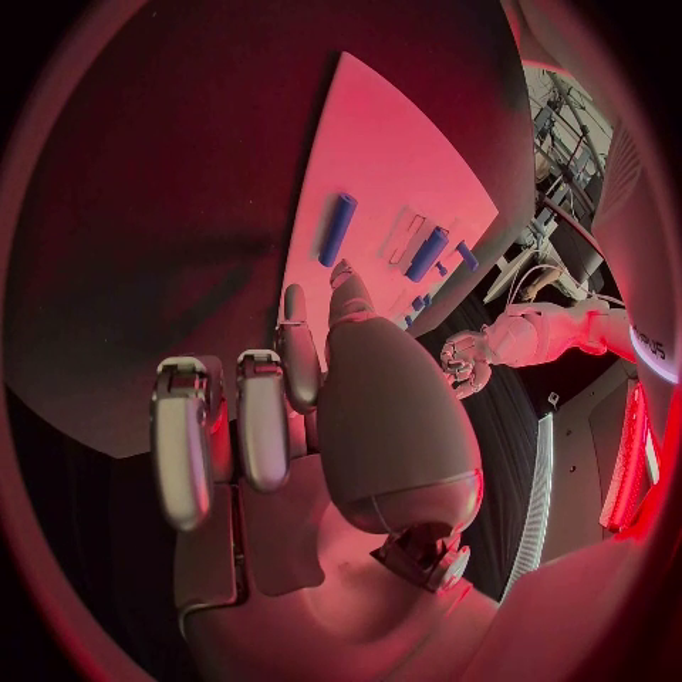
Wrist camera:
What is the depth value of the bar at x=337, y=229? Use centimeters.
13.1

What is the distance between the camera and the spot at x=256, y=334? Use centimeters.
19.8

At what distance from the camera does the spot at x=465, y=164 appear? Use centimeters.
14.5

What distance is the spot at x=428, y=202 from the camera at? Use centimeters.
17.0

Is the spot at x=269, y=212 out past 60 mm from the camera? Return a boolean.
true

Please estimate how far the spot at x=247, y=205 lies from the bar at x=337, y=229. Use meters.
0.064

